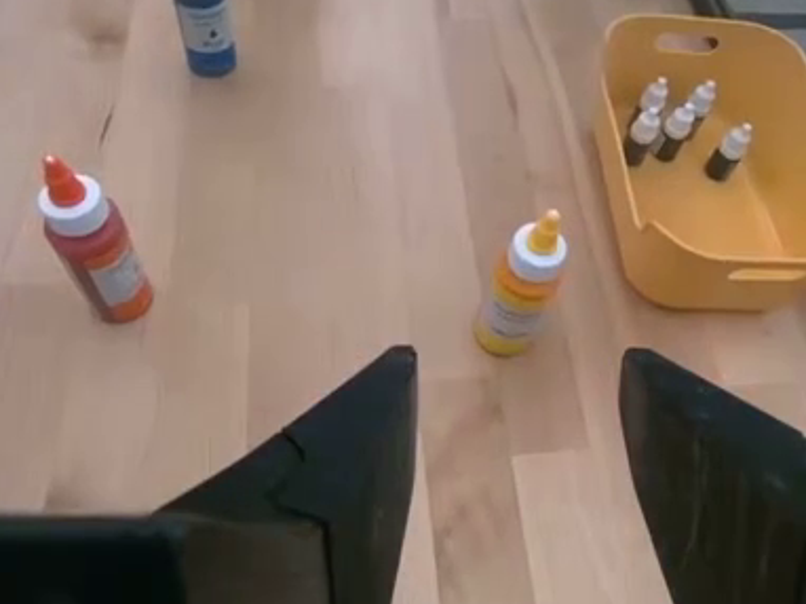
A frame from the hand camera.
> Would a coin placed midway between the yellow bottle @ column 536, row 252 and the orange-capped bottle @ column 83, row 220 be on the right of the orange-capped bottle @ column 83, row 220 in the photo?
yes
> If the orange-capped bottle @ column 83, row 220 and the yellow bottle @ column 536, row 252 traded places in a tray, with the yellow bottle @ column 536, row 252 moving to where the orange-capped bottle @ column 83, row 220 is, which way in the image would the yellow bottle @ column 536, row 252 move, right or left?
left
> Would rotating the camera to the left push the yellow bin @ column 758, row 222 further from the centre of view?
yes
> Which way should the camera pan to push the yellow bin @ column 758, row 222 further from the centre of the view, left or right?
left
